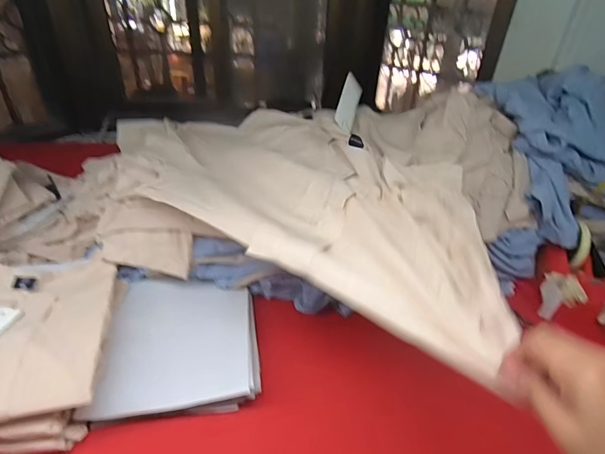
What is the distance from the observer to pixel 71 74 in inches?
49.02

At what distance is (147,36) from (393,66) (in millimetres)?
922

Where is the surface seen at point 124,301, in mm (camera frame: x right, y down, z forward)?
(-272, 114, 605)

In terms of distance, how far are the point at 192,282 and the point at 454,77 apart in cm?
118.8

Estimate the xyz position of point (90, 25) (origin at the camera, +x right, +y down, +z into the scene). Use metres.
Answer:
(-0.641, -0.611, 1.195)

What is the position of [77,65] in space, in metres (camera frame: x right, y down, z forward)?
(-0.702, -0.504, 1.235)

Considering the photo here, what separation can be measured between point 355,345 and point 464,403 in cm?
15.9

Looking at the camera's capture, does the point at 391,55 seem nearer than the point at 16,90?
Yes

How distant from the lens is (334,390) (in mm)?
525

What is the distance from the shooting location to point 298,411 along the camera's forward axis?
0.514m

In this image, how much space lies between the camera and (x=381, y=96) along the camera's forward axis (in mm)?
1510

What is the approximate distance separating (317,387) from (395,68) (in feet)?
4.268

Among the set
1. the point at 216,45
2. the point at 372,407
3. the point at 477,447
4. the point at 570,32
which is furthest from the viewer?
the point at 216,45

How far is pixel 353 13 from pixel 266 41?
371 millimetres

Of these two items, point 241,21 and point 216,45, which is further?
point 241,21

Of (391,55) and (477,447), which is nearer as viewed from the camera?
(477,447)

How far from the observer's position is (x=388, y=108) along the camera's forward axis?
1521 mm

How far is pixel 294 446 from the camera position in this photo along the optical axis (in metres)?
0.493

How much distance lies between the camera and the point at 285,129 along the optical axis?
679 millimetres

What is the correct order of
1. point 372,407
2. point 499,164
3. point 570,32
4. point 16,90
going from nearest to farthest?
point 372,407 < point 499,164 < point 570,32 < point 16,90

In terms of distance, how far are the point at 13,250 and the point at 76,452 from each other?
39.4cm

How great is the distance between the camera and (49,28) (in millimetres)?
1176

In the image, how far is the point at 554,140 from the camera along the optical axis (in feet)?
2.172
